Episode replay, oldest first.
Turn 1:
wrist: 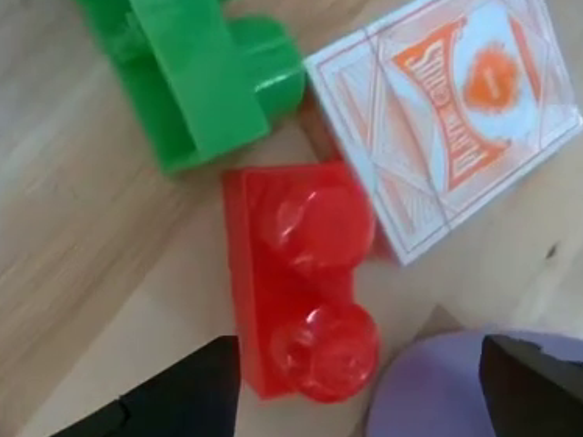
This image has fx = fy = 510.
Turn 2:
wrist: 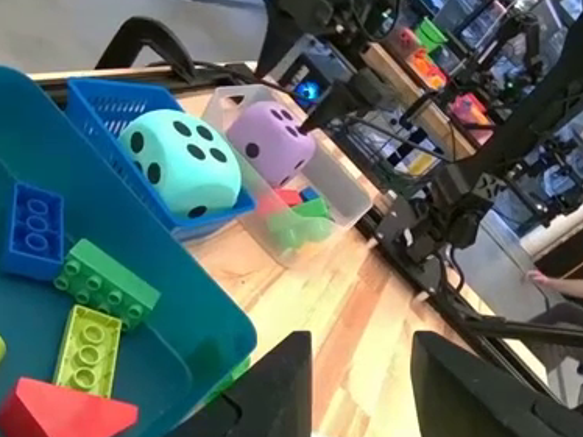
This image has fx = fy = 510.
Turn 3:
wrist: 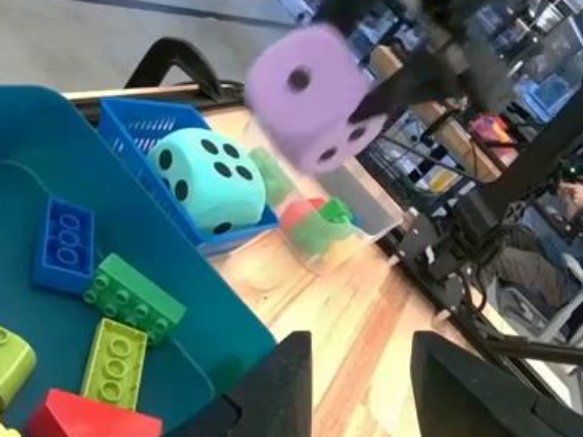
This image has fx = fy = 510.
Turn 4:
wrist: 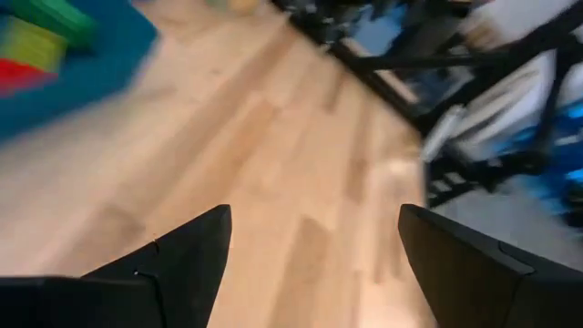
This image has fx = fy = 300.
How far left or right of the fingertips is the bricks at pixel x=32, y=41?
24.2 cm left.
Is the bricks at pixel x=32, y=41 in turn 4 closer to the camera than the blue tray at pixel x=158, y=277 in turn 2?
Yes.
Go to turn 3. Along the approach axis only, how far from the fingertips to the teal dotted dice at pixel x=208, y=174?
30.3 cm.
